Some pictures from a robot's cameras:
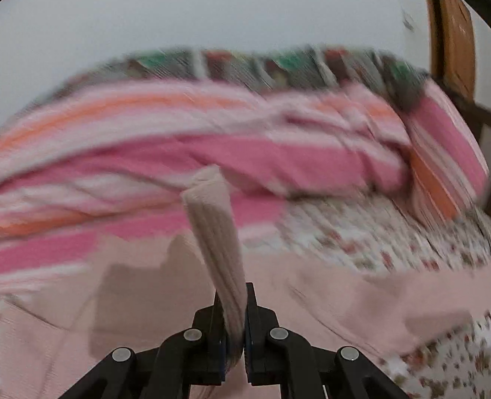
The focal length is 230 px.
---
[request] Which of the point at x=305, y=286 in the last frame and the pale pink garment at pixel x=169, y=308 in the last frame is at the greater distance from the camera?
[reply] The point at x=305, y=286 in the last frame
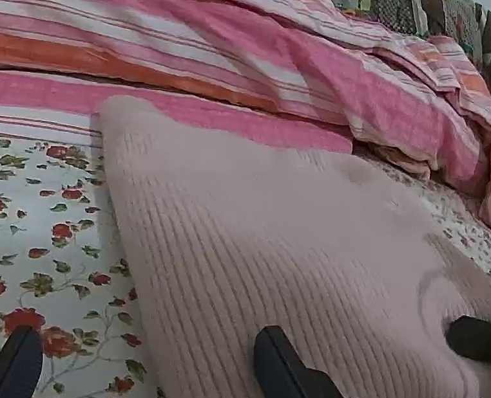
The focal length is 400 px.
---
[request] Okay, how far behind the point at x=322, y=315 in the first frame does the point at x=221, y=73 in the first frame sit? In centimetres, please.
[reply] 19.8 cm
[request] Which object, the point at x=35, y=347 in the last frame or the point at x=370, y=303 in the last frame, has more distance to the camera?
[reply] The point at x=370, y=303 in the last frame
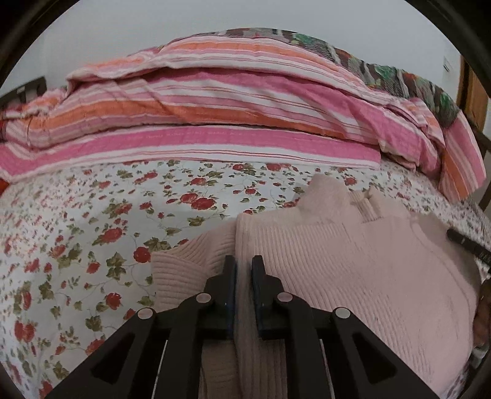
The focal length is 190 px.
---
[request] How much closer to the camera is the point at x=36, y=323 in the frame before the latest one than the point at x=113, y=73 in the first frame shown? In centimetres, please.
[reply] 19.2 cm
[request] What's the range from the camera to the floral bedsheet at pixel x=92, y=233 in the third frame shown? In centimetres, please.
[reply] 14.8 cm
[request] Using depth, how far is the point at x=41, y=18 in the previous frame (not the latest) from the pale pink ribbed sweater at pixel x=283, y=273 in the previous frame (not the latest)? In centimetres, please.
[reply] 31.4 cm
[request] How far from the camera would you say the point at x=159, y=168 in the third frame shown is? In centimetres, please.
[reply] 25.1 cm
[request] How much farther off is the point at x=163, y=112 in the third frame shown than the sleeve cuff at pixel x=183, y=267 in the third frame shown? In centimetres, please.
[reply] 17.4 cm
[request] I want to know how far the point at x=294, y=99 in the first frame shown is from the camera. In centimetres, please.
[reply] 39.3 cm
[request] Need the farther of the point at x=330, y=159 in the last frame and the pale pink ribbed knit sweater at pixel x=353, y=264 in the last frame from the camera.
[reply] The point at x=330, y=159 in the last frame
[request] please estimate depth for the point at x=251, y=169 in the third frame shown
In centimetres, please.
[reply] 27.2 cm
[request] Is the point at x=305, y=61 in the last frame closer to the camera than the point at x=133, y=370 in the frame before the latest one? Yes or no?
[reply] No
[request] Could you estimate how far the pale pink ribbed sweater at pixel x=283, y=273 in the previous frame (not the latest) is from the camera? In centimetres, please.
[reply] 16.8 cm
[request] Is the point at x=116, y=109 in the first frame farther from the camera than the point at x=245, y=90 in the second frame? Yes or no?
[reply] No
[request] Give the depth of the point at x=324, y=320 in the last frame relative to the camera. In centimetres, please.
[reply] 6.6 cm
